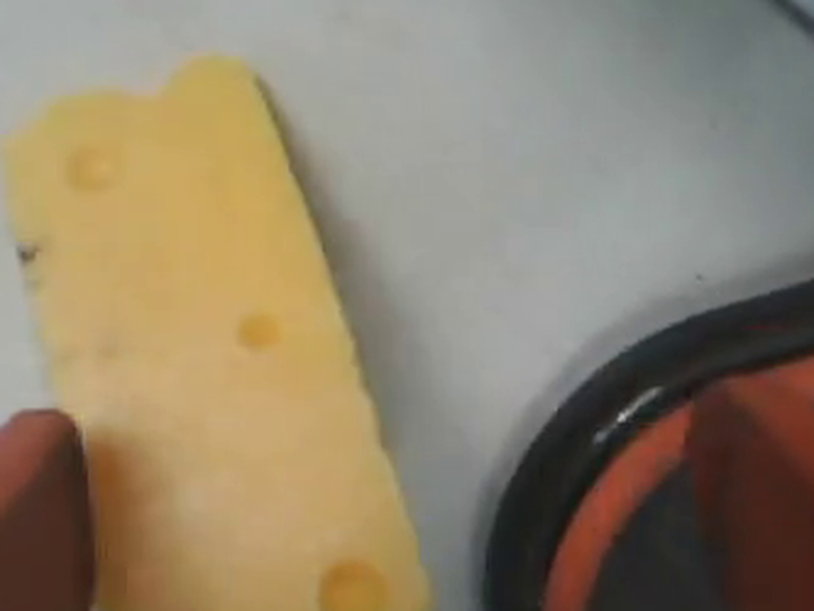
wrist-cam gripper alignment to the cheese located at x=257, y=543: 1.5 centimeters to the left and 0.5 centimeters down
